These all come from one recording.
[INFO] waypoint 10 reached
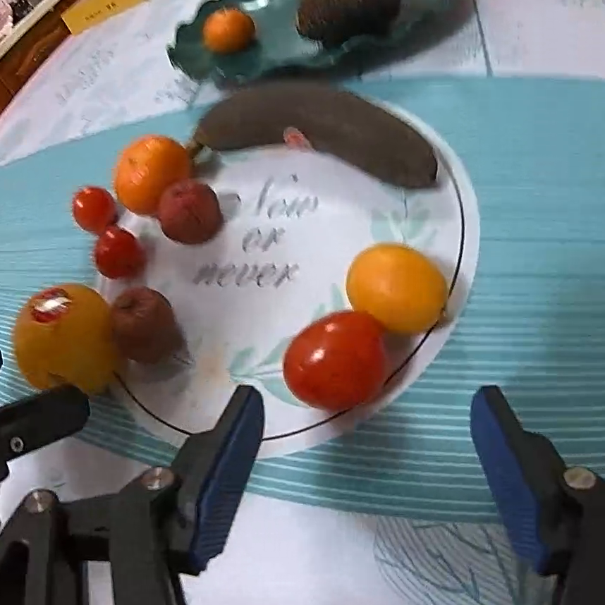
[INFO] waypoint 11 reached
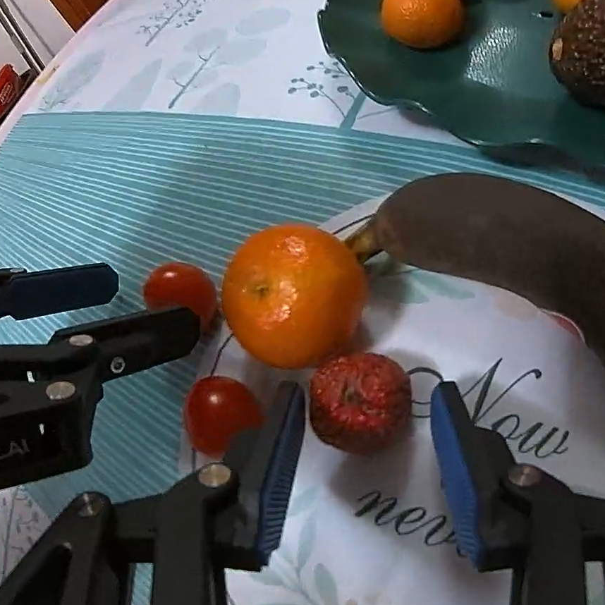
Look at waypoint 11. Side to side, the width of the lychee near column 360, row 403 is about 28 millimetres.
